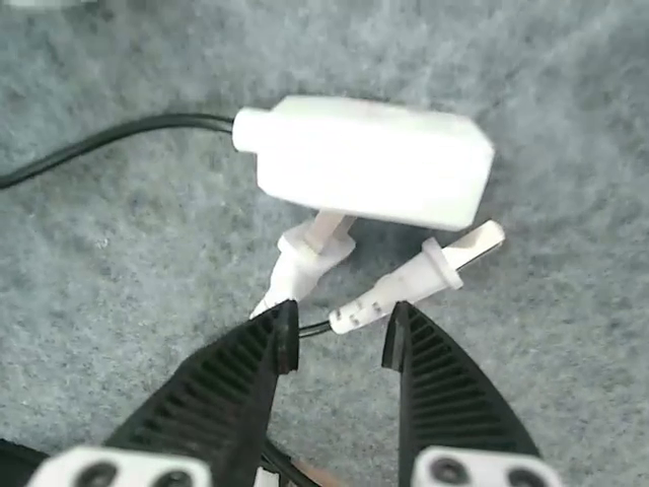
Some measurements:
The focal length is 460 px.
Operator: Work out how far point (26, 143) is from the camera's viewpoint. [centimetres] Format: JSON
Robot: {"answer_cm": 12.4}
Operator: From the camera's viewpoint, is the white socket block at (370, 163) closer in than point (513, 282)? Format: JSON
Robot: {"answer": true}
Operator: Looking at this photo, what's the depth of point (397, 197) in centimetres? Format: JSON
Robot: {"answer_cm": 10.0}
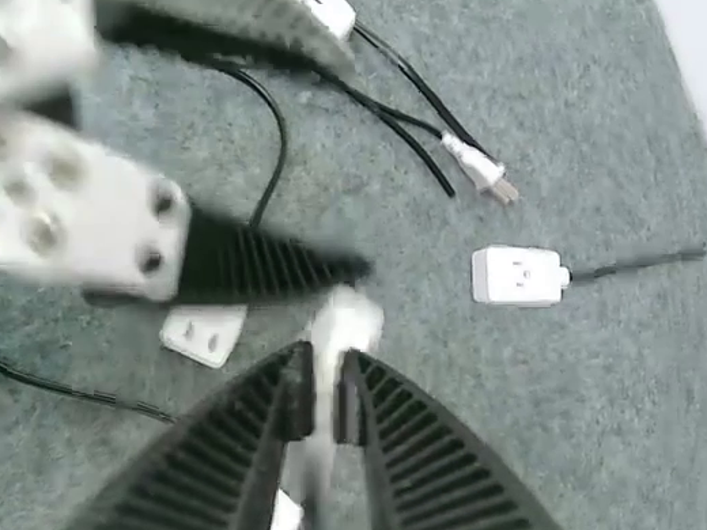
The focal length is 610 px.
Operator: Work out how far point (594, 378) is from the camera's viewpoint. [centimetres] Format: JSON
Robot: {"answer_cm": 37.2}
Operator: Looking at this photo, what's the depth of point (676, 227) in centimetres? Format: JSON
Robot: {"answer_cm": 41.1}
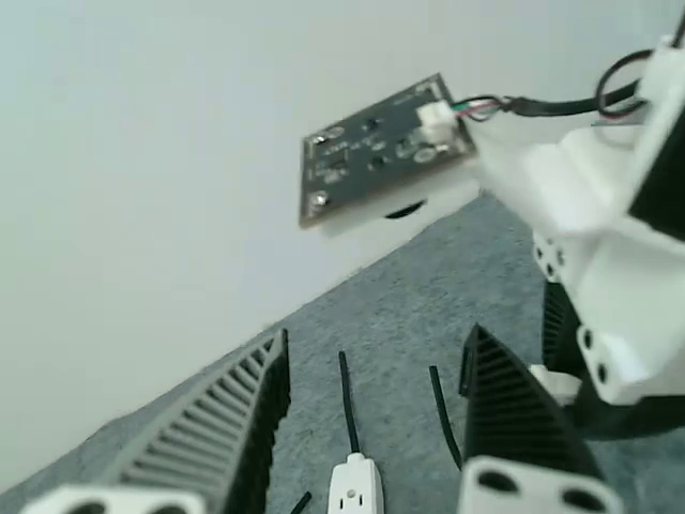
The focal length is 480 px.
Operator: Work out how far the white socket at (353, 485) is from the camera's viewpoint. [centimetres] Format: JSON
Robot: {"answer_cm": 28.9}
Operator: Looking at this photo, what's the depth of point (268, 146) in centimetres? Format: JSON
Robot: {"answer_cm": 48.3}
